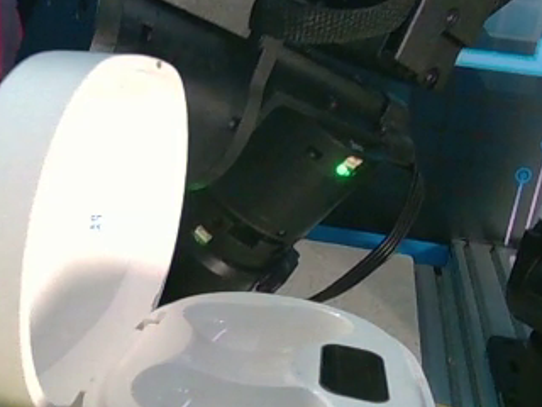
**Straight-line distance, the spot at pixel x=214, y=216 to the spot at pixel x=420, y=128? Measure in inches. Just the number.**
20.9

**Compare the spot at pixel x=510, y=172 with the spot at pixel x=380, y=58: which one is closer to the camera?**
spot at pixel x=380, y=58

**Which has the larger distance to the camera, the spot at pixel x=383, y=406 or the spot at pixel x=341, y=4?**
spot at pixel x=341, y=4

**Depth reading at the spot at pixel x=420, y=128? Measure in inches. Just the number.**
28.8

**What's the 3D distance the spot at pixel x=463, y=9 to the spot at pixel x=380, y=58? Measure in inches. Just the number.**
1.3

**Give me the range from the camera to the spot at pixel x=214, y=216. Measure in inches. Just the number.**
9.5

